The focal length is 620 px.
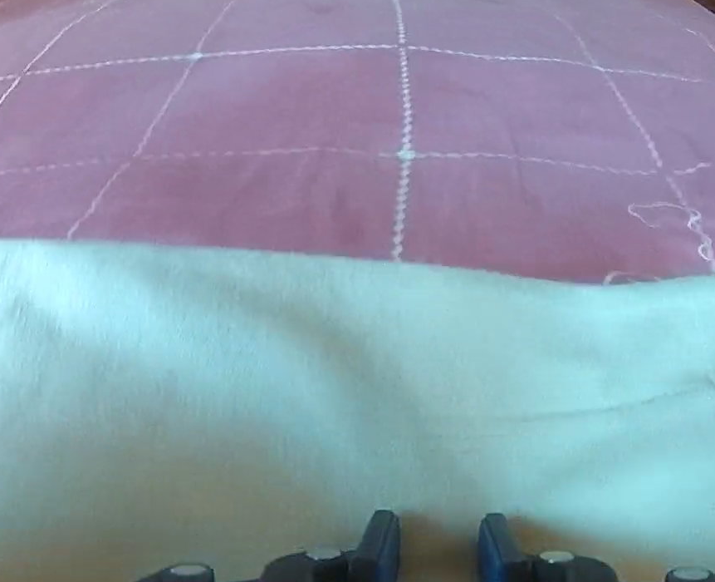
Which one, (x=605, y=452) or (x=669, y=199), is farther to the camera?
(x=669, y=199)

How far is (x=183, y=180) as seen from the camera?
0.286 metres

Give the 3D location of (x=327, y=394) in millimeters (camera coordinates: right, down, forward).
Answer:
(-8, 27, 164)

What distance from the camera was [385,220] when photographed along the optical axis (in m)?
0.254

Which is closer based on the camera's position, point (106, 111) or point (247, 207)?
point (247, 207)

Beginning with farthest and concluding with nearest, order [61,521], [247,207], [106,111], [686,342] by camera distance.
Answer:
[106,111], [247,207], [686,342], [61,521]

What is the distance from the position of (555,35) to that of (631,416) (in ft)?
1.389

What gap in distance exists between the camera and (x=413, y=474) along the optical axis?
146mm

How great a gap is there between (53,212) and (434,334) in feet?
0.668

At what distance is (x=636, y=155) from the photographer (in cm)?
30.9

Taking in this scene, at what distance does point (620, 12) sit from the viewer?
58.3cm

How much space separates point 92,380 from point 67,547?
0.053 metres

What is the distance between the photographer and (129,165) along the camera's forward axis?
30.3 cm

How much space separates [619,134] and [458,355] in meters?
0.229

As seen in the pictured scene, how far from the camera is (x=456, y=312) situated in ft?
0.587

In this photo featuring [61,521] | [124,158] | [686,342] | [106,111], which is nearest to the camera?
[61,521]

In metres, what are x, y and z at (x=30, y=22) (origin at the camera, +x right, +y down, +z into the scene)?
(-0.374, -0.313, 0.580)

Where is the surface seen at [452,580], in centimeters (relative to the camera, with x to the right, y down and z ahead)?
(2.0, 6.4, 12.5)

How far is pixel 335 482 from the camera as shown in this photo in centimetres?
14.7

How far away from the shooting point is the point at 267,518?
14.1cm

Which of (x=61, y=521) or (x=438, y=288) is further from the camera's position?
(x=438, y=288)

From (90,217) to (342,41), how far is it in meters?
0.255

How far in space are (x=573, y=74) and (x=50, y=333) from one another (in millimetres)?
370
